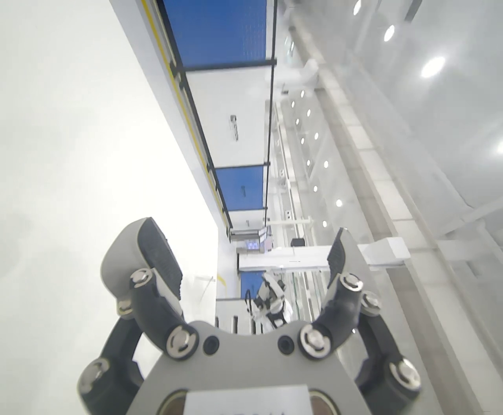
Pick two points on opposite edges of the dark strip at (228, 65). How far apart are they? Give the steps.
Actual size ≈ 81.8 cm
Opposite edges: (177, 70), (277, 61)
Apparent size = √((277 − 177)² + (70 − 61)²) = 100 px
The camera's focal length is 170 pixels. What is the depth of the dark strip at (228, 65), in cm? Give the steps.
Distance from the camera = focal length × actual size ÷ apparent size = 170 × 81.8 ÷ 100 = 139.1 cm
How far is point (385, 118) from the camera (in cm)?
333.9
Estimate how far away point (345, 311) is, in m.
0.068
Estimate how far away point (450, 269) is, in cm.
243.3
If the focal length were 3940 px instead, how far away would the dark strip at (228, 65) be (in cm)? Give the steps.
Distance from the camera = focal length × actual size ÷ apparent size = 3940 × 81.8 ÷ 100 = 3222.9 cm
